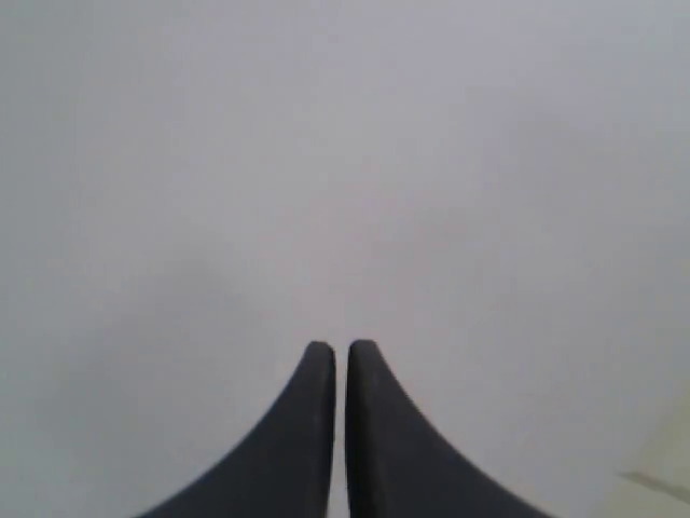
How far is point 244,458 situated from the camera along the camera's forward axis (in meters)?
0.073
